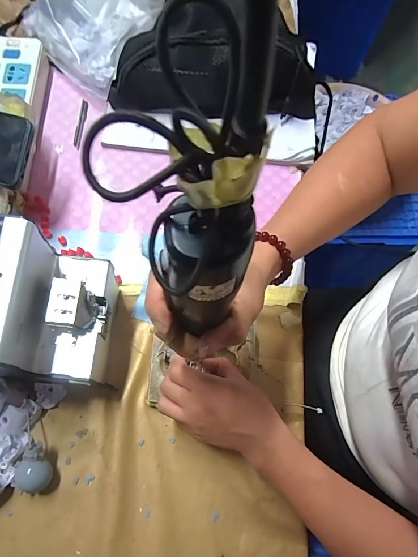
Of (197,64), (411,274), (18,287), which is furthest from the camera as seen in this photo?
(197,64)

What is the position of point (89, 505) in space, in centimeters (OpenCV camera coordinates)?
(-12.9, 24.6, 31.0)

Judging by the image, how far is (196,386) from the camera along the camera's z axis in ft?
0.97

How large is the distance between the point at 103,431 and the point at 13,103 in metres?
0.41

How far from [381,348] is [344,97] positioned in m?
0.89

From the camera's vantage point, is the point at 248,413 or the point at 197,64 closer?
the point at 248,413

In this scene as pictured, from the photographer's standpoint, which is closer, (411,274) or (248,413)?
(411,274)

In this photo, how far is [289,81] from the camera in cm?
51.7

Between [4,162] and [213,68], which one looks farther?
[213,68]

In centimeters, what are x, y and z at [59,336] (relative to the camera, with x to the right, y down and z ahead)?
(-14.7, 6.0, 30.8)

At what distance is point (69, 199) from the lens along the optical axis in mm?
467

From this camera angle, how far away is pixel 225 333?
212mm

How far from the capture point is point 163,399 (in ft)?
1.01

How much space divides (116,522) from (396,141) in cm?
43.7

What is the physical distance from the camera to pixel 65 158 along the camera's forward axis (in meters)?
0.50

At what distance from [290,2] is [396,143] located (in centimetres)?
47.7

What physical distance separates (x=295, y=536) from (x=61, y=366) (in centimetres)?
30.5

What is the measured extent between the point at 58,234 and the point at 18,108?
0.509ft

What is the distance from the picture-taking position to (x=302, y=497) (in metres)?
0.26

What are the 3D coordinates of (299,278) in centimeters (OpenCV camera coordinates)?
(10.7, 0.9, 43.4)

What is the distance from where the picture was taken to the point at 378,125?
13.12 inches

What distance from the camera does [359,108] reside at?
993 mm

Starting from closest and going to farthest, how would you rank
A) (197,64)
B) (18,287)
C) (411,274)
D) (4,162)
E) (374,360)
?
(411,274) < (18,287) < (374,360) < (4,162) < (197,64)
